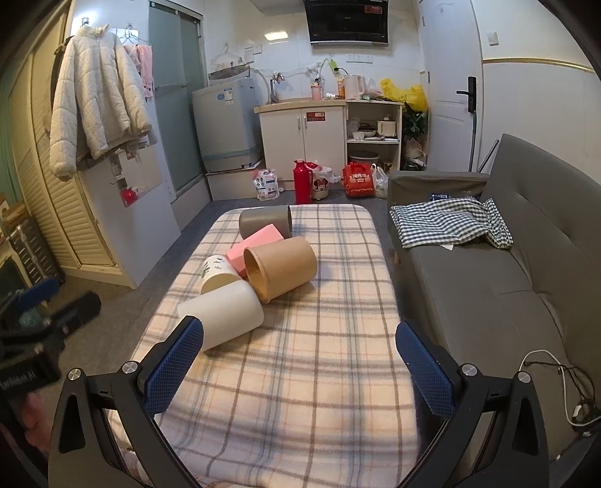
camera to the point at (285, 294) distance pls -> roughly 36.4 centimeters
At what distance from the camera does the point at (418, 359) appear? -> roughly 8.1 centimeters
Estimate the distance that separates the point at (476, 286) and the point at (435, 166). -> roughly 157.4 centimeters
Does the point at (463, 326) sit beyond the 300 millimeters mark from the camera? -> yes
